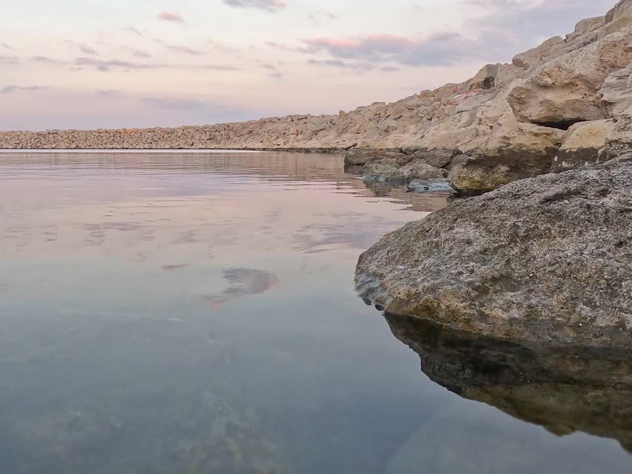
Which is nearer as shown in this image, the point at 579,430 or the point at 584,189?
the point at 579,430

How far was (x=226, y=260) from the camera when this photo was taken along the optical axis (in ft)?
14.7

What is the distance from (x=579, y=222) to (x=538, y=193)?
39 centimetres

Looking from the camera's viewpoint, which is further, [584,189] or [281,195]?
[281,195]

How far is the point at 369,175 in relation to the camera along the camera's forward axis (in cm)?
1525

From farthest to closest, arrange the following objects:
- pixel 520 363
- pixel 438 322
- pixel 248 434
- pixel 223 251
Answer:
1. pixel 223 251
2. pixel 438 322
3. pixel 520 363
4. pixel 248 434

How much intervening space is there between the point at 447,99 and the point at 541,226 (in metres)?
38.5

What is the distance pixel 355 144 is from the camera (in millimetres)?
42571

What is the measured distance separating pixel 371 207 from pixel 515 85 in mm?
3943

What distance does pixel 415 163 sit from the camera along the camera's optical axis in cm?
1432

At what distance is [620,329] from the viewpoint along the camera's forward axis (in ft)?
8.86

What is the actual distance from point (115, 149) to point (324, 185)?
54.7 m

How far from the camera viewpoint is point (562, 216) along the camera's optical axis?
3.24m

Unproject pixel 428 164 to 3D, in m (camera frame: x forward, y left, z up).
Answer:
(14.25, -2.71, 1.74)

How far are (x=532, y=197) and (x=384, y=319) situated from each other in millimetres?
1184

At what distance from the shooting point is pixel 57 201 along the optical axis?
847cm

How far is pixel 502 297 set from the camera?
2.97m

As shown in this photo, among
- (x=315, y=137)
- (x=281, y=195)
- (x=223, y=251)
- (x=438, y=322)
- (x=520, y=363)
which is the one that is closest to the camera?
(x=520, y=363)

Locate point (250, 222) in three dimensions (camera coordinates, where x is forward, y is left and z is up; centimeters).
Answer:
(649, 70, 15)

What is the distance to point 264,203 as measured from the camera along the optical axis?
27.9ft

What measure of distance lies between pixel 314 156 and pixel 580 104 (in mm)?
25668

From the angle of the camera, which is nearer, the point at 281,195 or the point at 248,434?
the point at 248,434

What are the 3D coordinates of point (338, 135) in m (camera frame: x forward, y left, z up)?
(50.09, -1.93, 8.55)
